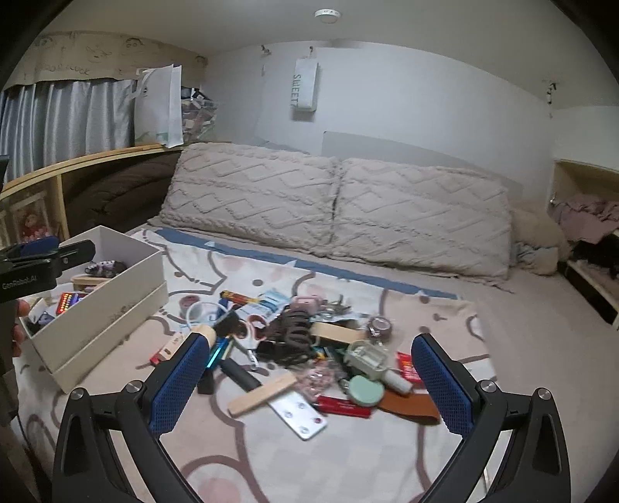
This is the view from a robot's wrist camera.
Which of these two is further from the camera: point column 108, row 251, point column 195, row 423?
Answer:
point column 108, row 251
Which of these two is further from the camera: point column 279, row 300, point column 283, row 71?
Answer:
point column 283, row 71
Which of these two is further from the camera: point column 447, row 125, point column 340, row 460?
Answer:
point column 447, row 125
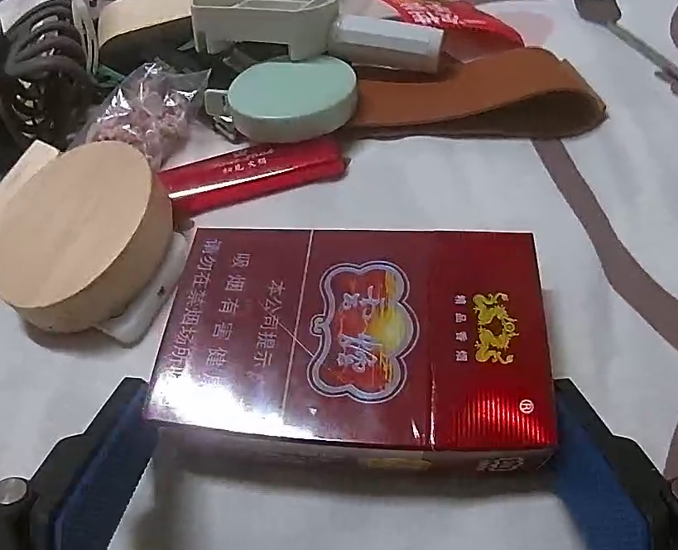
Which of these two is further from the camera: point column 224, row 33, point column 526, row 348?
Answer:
point column 224, row 33
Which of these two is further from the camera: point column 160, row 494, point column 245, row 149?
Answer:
point column 245, row 149
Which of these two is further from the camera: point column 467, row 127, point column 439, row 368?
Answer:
point column 467, row 127
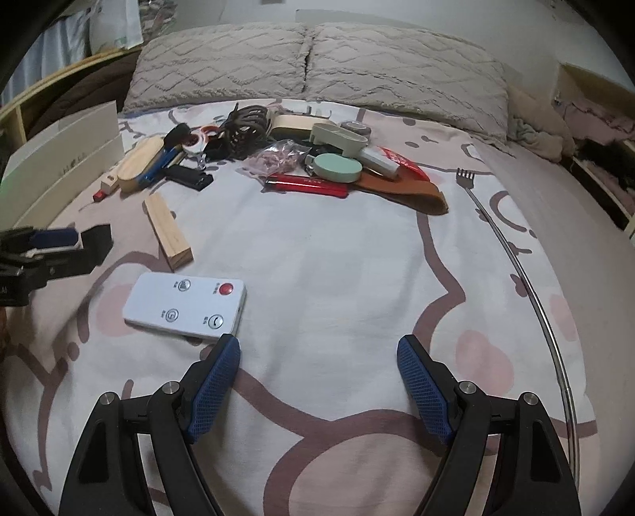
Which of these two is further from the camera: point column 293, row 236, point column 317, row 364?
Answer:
point column 293, row 236
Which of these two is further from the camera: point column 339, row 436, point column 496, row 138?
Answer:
point column 496, row 138
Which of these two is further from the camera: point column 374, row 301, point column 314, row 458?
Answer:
point column 374, row 301
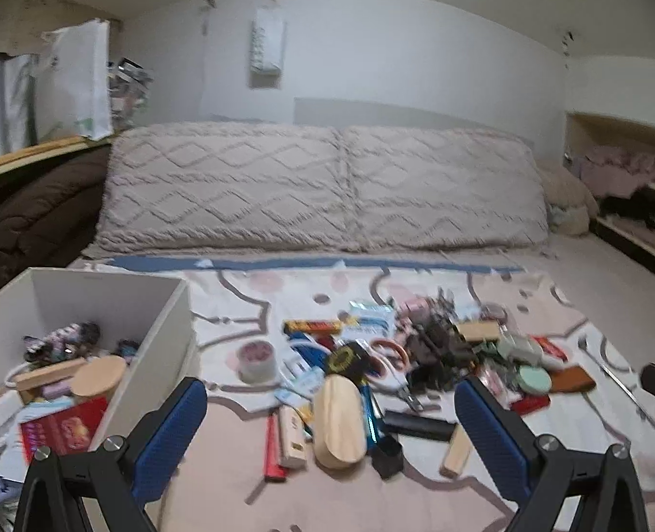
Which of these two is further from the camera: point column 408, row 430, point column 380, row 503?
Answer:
point column 408, row 430
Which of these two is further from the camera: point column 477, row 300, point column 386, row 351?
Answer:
point column 477, row 300
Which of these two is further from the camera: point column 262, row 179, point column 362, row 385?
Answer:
point column 262, row 179
